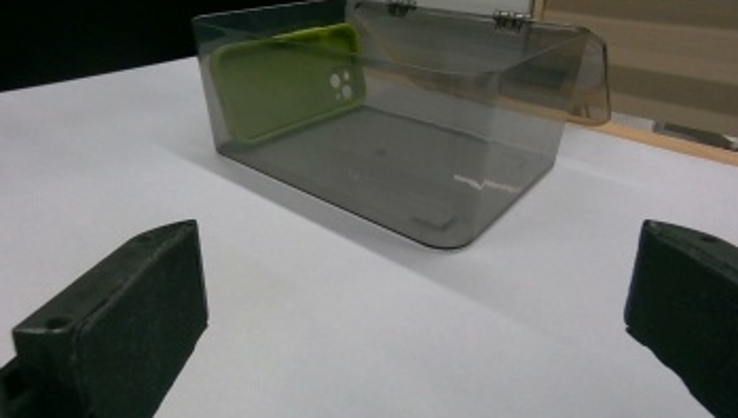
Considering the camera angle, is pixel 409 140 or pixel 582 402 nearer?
pixel 582 402

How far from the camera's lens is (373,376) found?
0.18m

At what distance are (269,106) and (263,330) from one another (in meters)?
0.15

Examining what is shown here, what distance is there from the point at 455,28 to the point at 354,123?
0.17 meters

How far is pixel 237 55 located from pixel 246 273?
0.14m

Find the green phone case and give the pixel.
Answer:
(286, 81)

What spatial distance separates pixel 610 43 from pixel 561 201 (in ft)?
4.02

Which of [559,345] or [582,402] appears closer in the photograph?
[582,402]

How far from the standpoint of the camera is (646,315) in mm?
87

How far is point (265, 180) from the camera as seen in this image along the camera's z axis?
1.073ft

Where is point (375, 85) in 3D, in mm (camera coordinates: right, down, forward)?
(3, -63, 233)

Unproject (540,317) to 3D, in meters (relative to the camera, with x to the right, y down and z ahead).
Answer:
(0.080, 0.051, 0.214)

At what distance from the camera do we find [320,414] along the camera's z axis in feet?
0.56

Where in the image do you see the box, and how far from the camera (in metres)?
[402,182], 0.250 metres

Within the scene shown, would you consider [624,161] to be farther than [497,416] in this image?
Yes

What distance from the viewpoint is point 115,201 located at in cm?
29.9

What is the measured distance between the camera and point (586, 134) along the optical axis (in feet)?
1.34

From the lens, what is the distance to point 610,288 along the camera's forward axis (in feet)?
0.76

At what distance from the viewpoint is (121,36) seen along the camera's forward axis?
1.20m
